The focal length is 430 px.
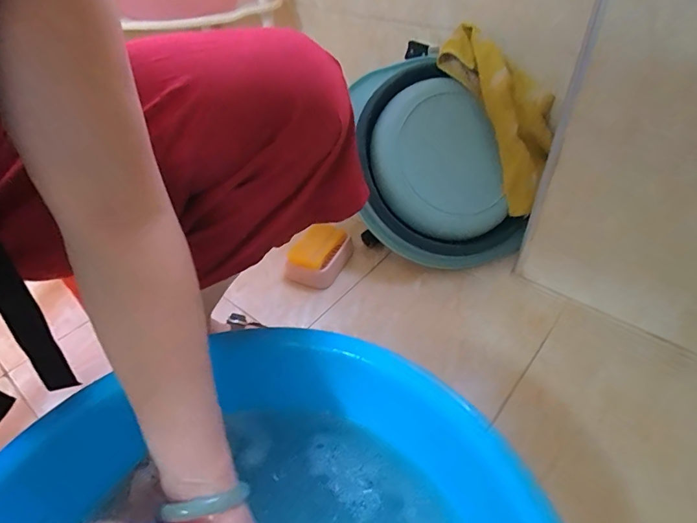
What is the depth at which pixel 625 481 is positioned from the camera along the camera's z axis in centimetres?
52.7

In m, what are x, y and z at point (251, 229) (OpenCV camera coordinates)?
(-0.095, -0.031, 0.422)

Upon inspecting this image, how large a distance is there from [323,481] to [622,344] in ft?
1.587

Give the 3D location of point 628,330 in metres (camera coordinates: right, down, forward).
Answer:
(0.423, 0.104, 0.656)

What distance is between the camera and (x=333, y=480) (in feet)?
1.459

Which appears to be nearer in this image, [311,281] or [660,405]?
[660,405]

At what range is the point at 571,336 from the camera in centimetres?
63.1

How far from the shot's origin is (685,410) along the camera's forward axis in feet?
1.914

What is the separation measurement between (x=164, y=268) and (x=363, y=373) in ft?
0.736

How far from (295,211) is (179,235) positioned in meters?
0.134

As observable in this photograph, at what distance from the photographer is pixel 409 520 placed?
1.358ft

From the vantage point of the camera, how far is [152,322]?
305 millimetres

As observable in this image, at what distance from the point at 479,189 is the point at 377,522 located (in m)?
0.515

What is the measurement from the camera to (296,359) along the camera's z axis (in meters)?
0.470

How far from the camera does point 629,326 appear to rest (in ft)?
2.168

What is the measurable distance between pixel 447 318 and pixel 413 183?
0.225 metres

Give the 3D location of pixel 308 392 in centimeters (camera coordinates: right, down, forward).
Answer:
(-4.4, 14.3, 47.3)

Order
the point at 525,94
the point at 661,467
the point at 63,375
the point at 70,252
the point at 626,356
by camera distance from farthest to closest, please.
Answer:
the point at 525,94 > the point at 626,356 > the point at 661,467 > the point at 63,375 > the point at 70,252

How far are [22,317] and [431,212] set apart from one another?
555 millimetres

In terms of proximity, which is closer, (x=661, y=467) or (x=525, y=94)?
(x=661, y=467)

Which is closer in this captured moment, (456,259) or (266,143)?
(266,143)

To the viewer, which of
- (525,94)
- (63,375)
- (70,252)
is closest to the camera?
(70,252)

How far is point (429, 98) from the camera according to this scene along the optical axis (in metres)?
0.711
